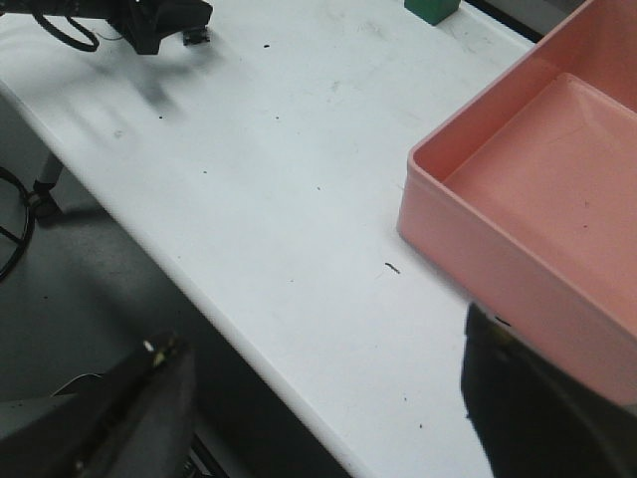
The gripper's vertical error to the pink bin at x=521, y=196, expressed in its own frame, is 6.3 cm down.
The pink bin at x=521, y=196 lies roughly 39.4 cm from the fingertips.
